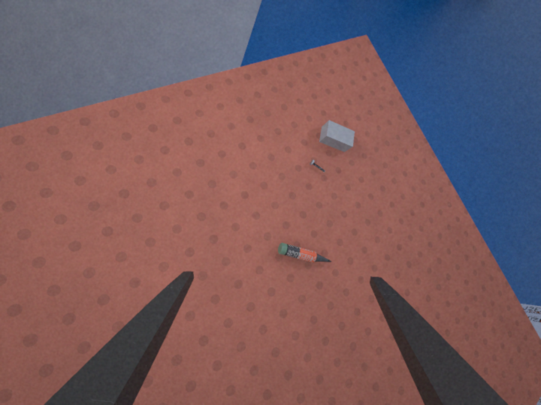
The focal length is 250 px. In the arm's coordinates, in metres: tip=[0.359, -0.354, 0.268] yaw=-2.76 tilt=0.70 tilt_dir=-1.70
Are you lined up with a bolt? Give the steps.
Bolt: at (315, 165)
Where the gripper would land if lowered vertically: (220, 266)
Error right in the picture: about 0.143 m
Error up in the picture: about 0.163 m
Picture right, in the arm's axes = (cos(yaw), sin(yaw)) = (cos(-2.76), sin(-2.76)) = (-0.928, -0.372)
Picture up, in the arm's axes = (-sin(yaw), cos(yaw)) = (0.372, -0.928)
Move = error right * picture right + error up * picture up = 0.143 * (-0.928, -0.372) + 0.163 * (0.372, -0.928) = (-0.072, -0.204) m
Goal = tip + move = (0.359, -0.354) + (-0.072, -0.204) = (0.287, -0.558) m
Length of the move = sqrt((-0.072)^2 + (-0.204)^2) = 0.216 m
Lined up (within 0.02 m)? 0.216 >= 0.02, so no
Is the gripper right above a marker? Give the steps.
Marker: at (300, 253)
Where the gripper would land if lowered vertically: (220, 266)
Error right in the picture: about 0.109 m
Error up in the picture: about 0.020 m
Picture right, in the arm's axes = (cos(yaw), sin(yaw)) = (cos(-2.76), sin(-2.76)) = (-0.928, -0.372)
Picture up, in the arm's axes = (-sin(yaw), cos(yaw)) = (0.372, -0.928)
Move = error right * picture right + error up * picture up = 0.109 * (-0.928, -0.372) + 0.020 * (0.372, -0.928) = (-0.094, -0.059) m
Goal = tip + move = (0.359, -0.354) + (-0.094, -0.059) = (0.265, -0.413) m
Length of the move = sqrt((-0.094)^2 + (-0.059)^2) = 0.111 m
Lined up (within 0.02 m)? 0.111 >= 0.02, so no
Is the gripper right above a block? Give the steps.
Block: at (336, 136)
Where the gripper would land if lowered vertically: (220, 266)
Error right in the picture: about 0.174 m
Error up in the picture: about 0.214 m
Picture right, in the arm's axes = (cos(yaw), sin(yaw)) = (cos(-2.76), sin(-2.76)) = (-0.928, -0.372)
Picture up, in the arm's axes = (-sin(yaw), cos(yaw)) = (0.372, -0.928)
Move = error right * picture right + error up * picture up = 0.174 * (-0.928, -0.372) + 0.214 * (0.372, -0.928) = (-0.082, -0.263) m
Goal = tip + move = (0.359, -0.354) + (-0.082, -0.263) = (0.277, -0.617) m
Length of the move = sqrt((-0.082)^2 + (-0.263)^2) = 0.275 m
Lined up (within 0.02 m)? 0.275 >= 0.02, so no
